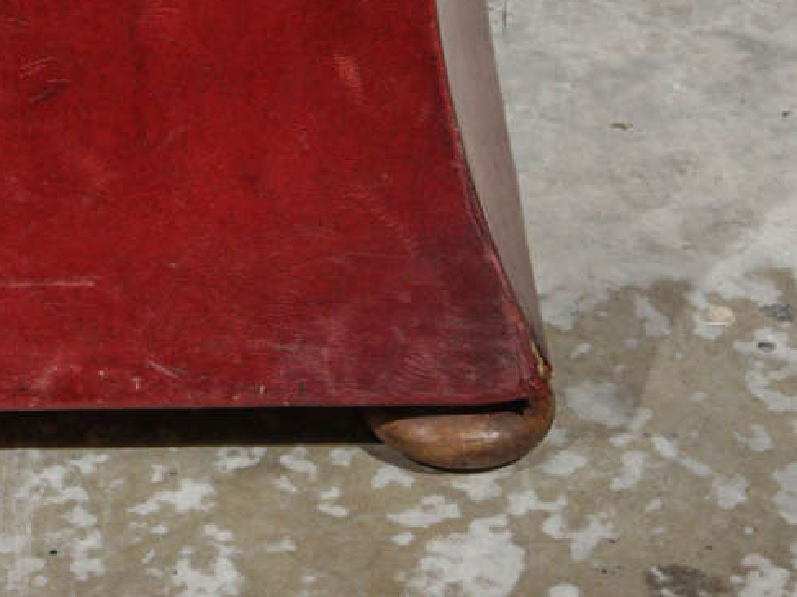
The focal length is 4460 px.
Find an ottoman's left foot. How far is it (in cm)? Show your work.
Pixel: (465, 432)
Edge pixels: (377, 435), (549, 427)
Size in the image = √((549 - 377)² + (435 - 427)²) = 172 px
Physical size ≈ 5.7 cm
Distance = focal length × physical size / size in the image = 4460 × 5.7 / 172 = 147.8 cm
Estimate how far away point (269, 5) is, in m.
1.435
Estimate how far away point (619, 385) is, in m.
1.518
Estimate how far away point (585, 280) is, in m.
1.559
